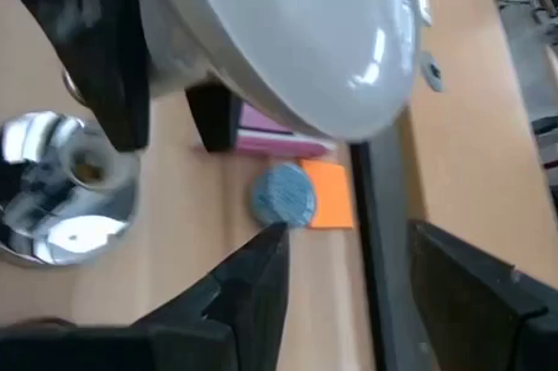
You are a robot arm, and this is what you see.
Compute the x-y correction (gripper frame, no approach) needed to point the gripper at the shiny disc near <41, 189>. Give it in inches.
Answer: Go 7.4 inches left and 1.7 inches down.
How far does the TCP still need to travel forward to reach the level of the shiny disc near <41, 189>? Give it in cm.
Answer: 13.8 centimetres along the approach axis.
